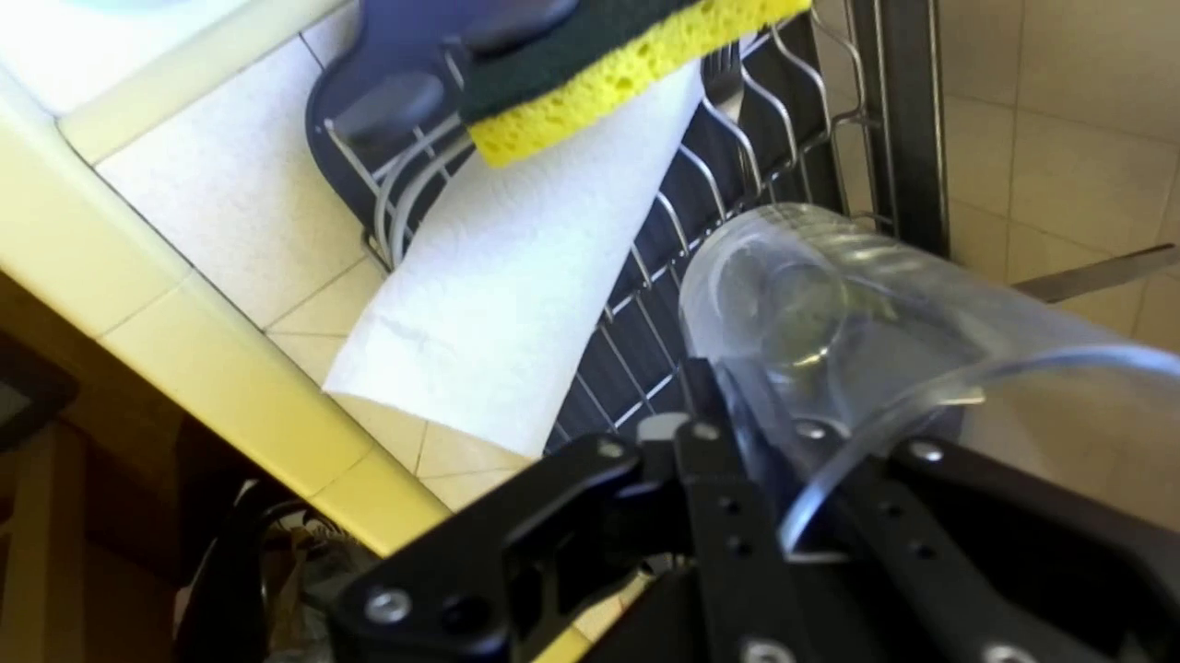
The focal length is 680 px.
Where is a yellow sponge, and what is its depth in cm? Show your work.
Pixel: (513, 139)
Endpoints: (626, 41), (649, 85)
Size in the image = sqrt((649 - 626)^2 + (85 - 41)^2) = 50 px
Physical size ≈ 1.5 cm
Depth = focal length * physical size / size in the image = 680 * 1.5 / 50 = 20.4 cm
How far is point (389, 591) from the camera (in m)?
0.09
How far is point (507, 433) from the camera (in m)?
0.25
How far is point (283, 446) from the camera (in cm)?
40.7
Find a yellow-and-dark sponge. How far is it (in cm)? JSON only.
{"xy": [538, 93], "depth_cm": 20.7}
